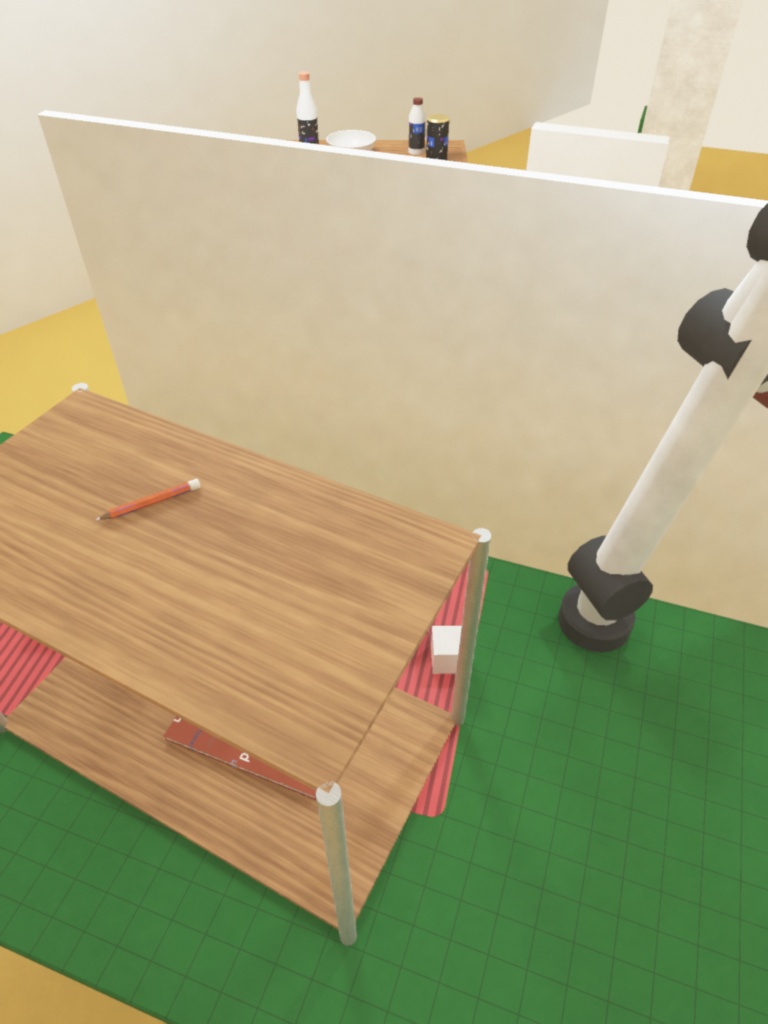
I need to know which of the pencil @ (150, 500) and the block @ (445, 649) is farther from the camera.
block
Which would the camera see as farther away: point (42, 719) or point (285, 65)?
point (285, 65)
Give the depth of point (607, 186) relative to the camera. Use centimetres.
95.6
